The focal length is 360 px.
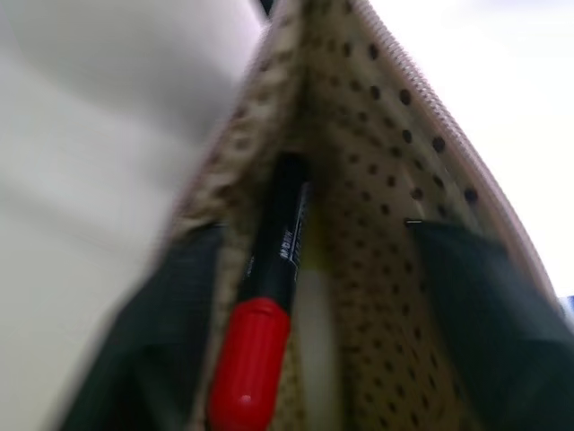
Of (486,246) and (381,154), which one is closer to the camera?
(486,246)

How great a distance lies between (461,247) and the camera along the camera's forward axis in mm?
78

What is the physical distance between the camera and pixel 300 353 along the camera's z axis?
0.160 meters

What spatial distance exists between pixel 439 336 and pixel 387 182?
52mm

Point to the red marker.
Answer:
(263, 331)

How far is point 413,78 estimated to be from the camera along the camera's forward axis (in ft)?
0.288

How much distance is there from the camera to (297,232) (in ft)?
0.423

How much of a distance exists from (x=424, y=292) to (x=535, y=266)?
0.112 ft

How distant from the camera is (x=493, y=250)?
0.075 metres

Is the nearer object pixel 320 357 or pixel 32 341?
pixel 32 341

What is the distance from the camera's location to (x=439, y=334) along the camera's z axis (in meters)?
0.079

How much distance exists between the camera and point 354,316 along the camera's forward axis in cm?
14.8

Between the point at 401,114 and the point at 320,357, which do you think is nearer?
the point at 401,114

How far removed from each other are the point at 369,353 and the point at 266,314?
0.066 m

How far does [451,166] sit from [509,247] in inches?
0.87

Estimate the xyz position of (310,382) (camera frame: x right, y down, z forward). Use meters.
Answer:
(0.013, 0.076, 0.156)

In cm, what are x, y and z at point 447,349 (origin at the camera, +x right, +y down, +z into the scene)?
(3.6, 2.9, 7.5)

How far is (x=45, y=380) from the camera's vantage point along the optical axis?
0.085 m
